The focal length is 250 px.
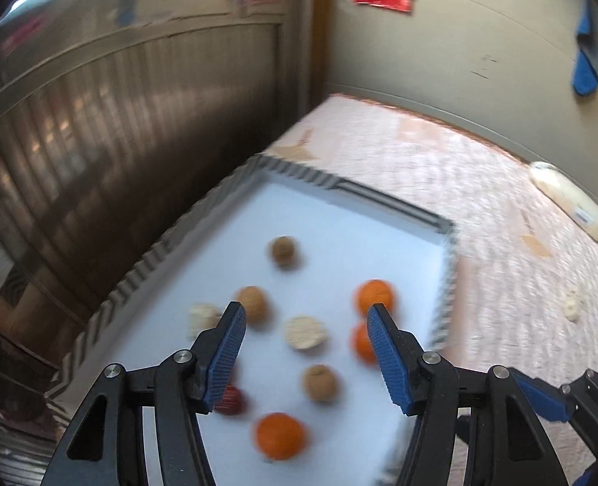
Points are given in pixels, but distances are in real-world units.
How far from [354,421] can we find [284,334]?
79mm

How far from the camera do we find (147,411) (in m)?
0.129

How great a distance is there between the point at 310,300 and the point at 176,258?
0.407 ft

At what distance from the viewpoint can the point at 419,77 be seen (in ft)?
1.861

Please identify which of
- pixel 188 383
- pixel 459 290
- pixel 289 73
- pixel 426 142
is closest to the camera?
pixel 188 383

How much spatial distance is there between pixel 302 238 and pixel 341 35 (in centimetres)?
70.3

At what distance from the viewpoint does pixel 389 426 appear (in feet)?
0.428

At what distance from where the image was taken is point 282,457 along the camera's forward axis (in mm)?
104

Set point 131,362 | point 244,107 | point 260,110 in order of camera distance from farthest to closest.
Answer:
point 260,110 > point 244,107 > point 131,362

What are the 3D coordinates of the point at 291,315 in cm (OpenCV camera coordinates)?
(-0.6, 5.5, 18.7)

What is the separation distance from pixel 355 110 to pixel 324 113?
0.077m

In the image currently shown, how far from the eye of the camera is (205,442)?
0.396ft

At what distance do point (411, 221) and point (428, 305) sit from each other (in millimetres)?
86

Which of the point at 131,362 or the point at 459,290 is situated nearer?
the point at 131,362

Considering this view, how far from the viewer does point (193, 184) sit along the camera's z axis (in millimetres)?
390

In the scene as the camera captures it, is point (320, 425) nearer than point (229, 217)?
Yes

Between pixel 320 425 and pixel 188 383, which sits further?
pixel 320 425

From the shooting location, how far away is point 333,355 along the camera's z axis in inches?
6.57

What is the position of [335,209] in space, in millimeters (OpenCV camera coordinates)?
(39, -36, 264)

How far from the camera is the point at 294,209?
0.862 feet

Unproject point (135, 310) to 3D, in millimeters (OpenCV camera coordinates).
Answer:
(-138, 56, 175)

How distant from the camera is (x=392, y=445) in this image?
0.121 metres

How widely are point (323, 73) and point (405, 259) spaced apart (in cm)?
68.9
